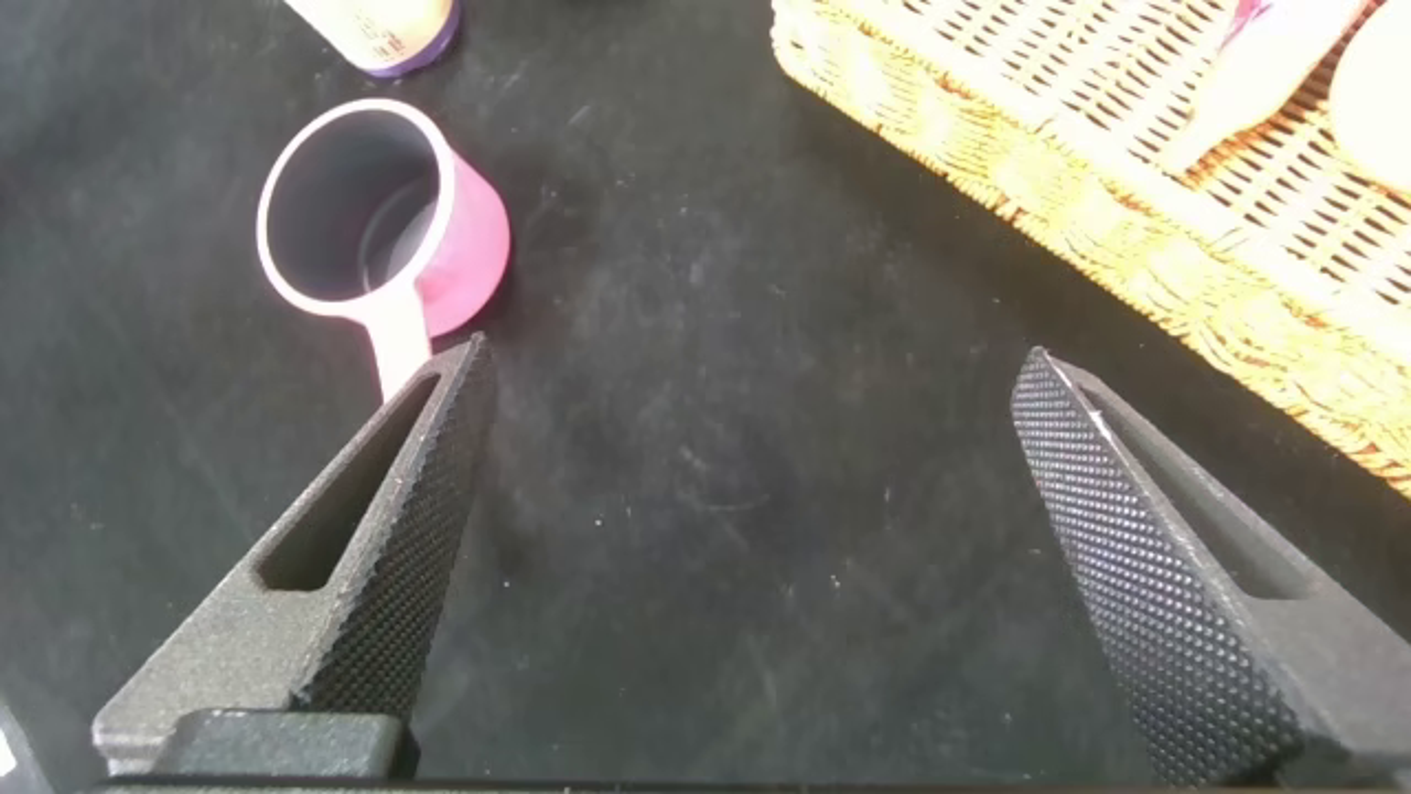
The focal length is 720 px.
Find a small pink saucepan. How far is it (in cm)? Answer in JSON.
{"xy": [384, 223], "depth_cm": 33.8}
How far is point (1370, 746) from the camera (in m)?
0.063
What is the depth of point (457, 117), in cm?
33.7
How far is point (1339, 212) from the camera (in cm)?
23.1
